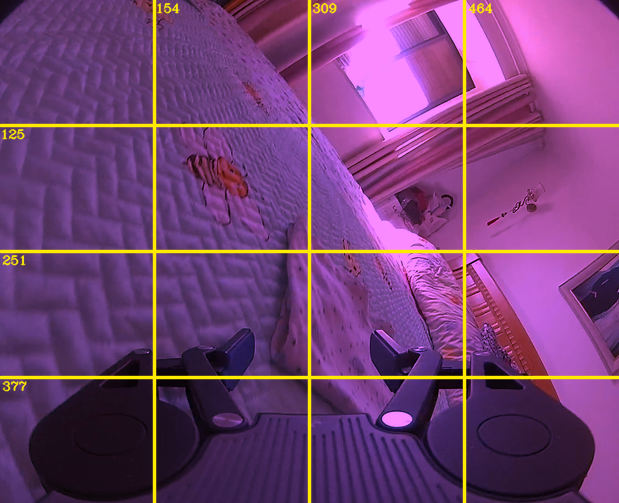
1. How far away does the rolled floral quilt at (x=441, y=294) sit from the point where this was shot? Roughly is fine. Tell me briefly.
126 cm, roughly.
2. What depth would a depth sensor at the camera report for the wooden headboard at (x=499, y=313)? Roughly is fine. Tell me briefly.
149 cm or so.
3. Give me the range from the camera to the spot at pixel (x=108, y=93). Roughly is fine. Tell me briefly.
15 cm from the camera.
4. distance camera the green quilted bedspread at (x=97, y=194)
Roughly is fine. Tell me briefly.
About 12 cm from the camera.
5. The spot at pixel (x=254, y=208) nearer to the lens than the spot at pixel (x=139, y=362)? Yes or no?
no
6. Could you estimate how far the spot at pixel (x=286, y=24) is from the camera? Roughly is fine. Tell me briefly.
150 cm from the camera.
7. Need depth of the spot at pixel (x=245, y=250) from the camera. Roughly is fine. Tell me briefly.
Close to 23 cm.
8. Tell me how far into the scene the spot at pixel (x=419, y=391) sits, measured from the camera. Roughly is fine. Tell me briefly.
7 cm.
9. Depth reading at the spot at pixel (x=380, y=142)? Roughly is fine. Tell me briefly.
Its depth is about 231 cm.
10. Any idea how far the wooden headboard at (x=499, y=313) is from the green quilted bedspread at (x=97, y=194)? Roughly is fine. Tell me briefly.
Straight line: 189 cm.
